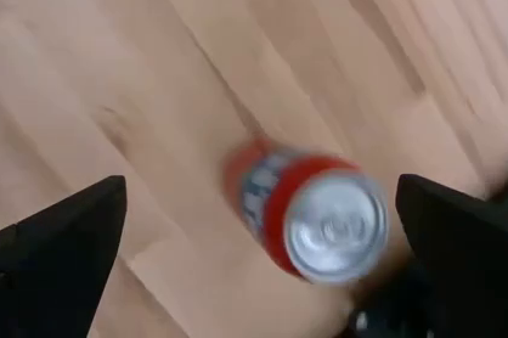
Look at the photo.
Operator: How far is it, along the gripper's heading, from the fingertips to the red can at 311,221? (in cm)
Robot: 5.9 cm
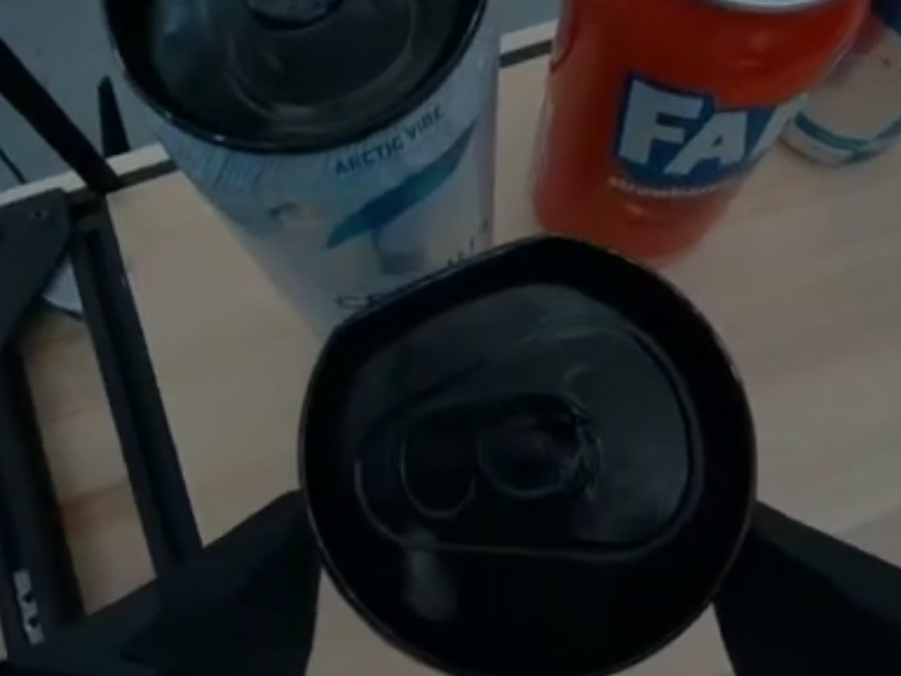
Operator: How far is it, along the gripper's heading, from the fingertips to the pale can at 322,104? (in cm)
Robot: 1.5 cm
